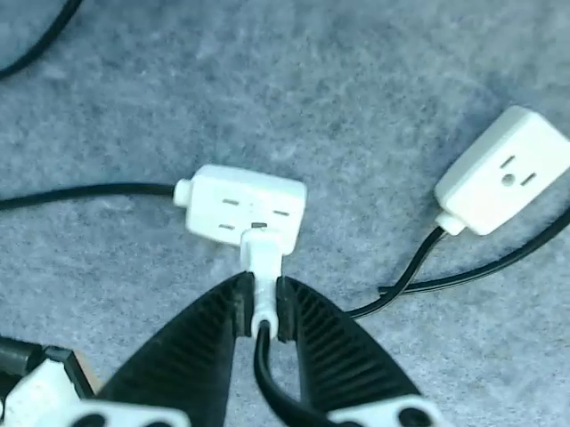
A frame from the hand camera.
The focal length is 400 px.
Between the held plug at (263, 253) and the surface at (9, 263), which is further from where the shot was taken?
surface at (9, 263)
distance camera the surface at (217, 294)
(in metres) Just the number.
0.116
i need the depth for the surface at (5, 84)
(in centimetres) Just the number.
17.4
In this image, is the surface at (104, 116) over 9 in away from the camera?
No.
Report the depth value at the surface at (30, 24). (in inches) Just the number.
6.5
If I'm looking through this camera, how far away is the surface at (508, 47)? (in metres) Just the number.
0.161
